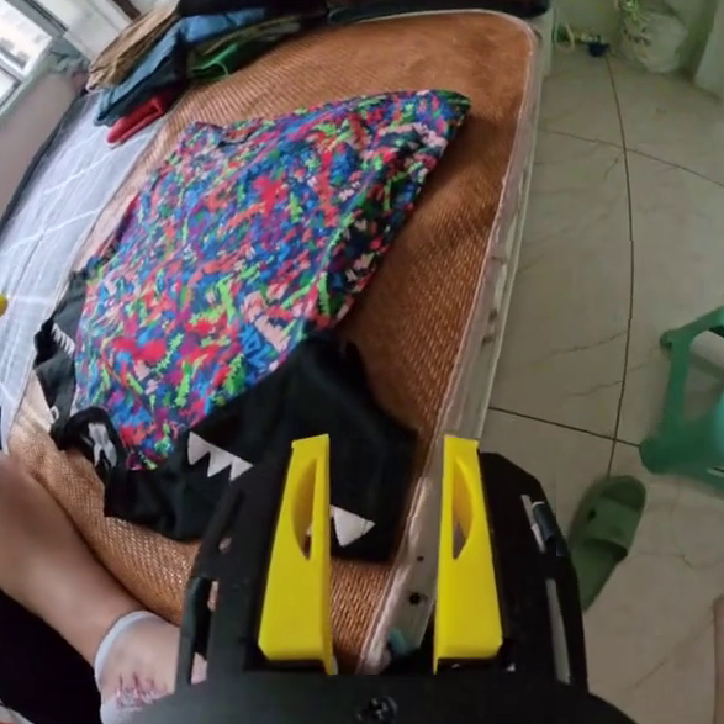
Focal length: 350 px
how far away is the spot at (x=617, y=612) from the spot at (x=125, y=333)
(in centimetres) It comes to 121.6 centimeters.
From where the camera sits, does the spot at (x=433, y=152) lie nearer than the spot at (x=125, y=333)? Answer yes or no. yes
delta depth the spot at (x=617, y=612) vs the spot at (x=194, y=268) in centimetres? Approximately 14.2 centimeters.
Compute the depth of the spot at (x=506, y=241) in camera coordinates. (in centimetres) The depth is 34.6 centimeters.
